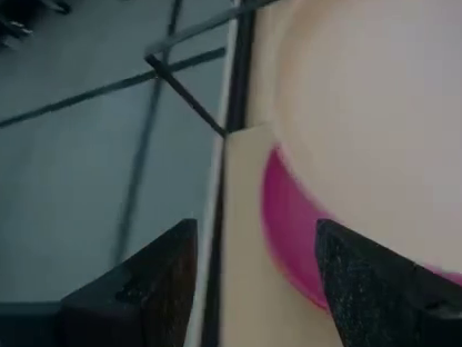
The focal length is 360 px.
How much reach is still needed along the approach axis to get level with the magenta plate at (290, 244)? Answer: 0.158 m.
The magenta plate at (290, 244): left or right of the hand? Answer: Right.
